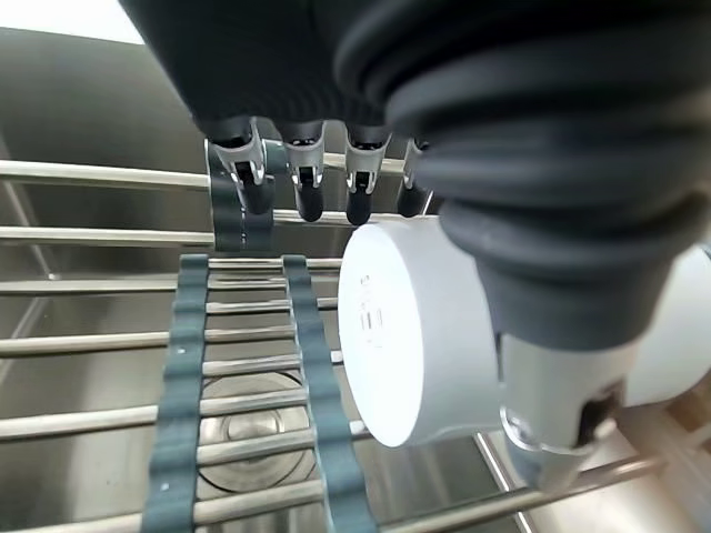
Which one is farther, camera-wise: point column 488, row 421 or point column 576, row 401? point column 488, row 421
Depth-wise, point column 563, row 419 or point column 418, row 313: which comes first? point column 563, row 419
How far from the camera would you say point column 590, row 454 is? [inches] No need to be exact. 3
